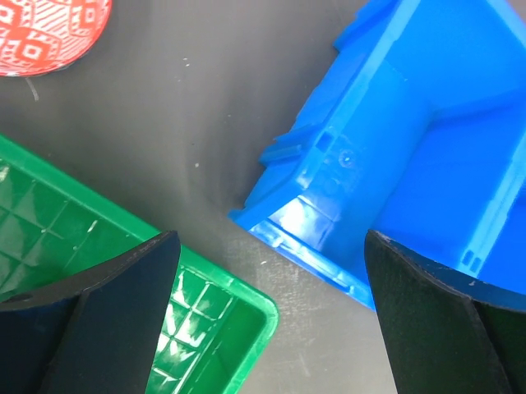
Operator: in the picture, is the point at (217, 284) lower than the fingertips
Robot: Yes.
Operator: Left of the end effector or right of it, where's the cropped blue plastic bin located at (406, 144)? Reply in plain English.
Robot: Right for the cropped blue plastic bin.
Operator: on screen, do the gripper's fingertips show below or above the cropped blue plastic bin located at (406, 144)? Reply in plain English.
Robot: The gripper's fingertips appear below the cropped blue plastic bin located at (406, 144) in the image.
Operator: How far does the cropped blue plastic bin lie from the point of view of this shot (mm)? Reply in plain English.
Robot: Estimated at 339 mm.
